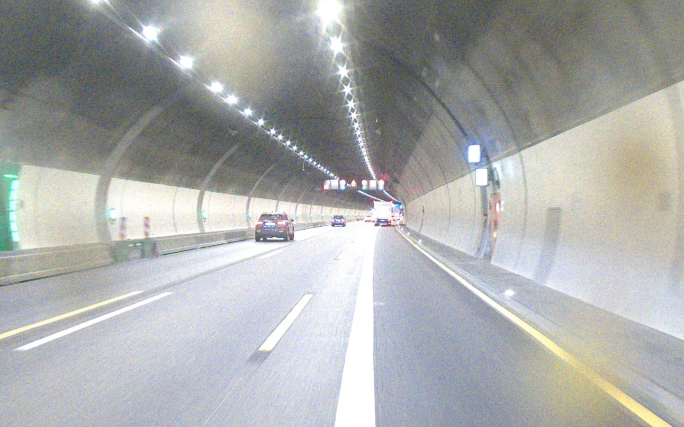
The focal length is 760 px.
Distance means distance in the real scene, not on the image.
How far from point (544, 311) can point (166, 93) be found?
27.1 metres

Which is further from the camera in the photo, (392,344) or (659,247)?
(659,247)

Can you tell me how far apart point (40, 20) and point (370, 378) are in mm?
19058

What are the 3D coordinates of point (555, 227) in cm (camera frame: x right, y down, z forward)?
(454, 28, 1607)

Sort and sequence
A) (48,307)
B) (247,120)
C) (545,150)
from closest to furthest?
(48,307) < (545,150) < (247,120)

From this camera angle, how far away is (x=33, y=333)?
348 inches

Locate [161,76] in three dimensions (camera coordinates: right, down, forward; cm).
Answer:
(-765, -556, 3301)

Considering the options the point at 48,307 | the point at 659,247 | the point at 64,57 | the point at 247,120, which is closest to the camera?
the point at 659,247

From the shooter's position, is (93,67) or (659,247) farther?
(93,67)

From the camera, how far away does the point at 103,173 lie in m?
36.4

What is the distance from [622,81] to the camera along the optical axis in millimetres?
11046

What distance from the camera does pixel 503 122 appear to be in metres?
19.9

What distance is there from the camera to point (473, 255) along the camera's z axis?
1083 inches

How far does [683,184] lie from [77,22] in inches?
780

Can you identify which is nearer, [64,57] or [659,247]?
[659,247]

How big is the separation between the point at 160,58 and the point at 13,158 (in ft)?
22.1

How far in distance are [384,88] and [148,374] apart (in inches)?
1091

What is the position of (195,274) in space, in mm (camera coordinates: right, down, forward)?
(-3346, 1332, 17790)

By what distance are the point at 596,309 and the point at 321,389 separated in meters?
6.84

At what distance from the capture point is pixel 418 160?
48.0 metres

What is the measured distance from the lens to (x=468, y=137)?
26.2 meters

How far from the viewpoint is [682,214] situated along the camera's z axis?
953cm

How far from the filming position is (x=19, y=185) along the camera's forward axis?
28.4 meters
